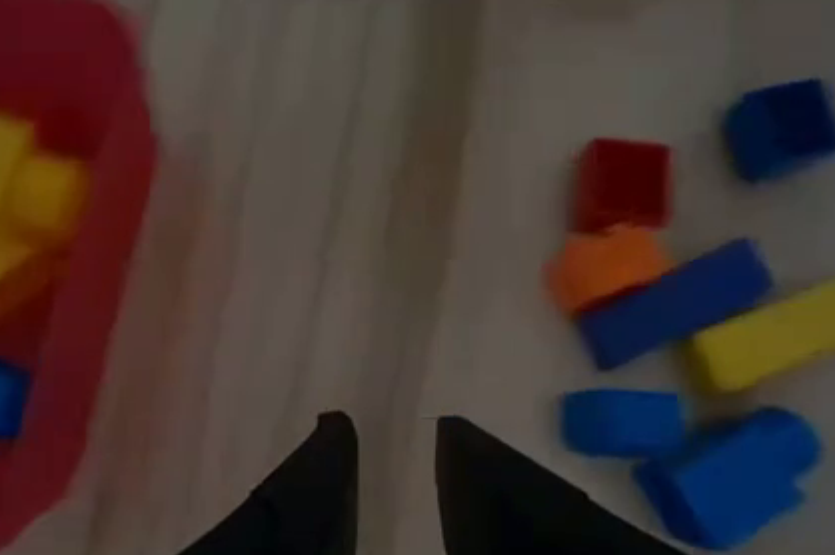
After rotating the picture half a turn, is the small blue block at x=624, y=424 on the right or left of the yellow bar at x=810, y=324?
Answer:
right
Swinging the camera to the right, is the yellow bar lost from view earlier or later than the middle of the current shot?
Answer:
later
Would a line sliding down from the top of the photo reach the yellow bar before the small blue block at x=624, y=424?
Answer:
yes
